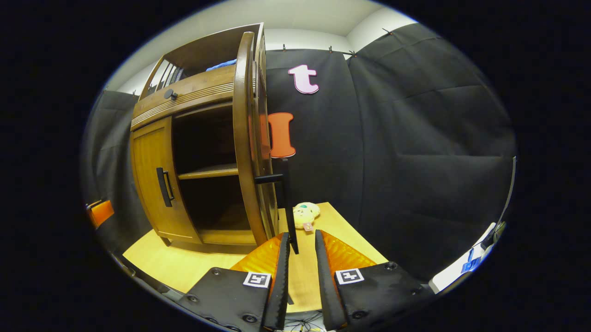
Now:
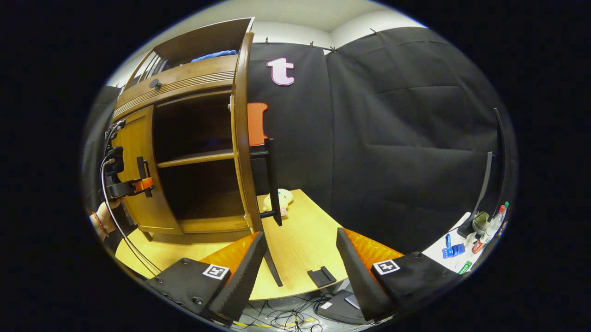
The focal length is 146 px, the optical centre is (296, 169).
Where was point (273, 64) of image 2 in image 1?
[294, 72]
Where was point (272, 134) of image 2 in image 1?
[300, 146]
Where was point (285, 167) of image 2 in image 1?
[314, 180]
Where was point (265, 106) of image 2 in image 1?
[290, 116]
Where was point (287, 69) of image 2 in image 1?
[309, 76]
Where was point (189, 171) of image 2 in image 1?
[214, 181]
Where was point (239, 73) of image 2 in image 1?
[237, 82]
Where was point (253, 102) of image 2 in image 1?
[277, 112]
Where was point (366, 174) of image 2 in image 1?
[397, 186]
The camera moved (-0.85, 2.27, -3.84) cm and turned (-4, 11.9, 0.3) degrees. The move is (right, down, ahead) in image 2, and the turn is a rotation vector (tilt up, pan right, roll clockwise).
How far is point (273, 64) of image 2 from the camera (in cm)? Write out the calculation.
Same point in image 1: (294, 72)
Lens distortion: too large to triangulate
Depth by eye ≈ 84.4 cm
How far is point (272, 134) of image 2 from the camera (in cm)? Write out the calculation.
Same point in image 1: (300, 146)
Lens distortion: small
With the camera's turn undone = (300, 146) rotated by (4, -11.9, -0.3) degrees = (269, 135)
Parallax in x = 269 − 272 = -3 px, too small to triangulate
Depth by eye ≈ 101.1 cm
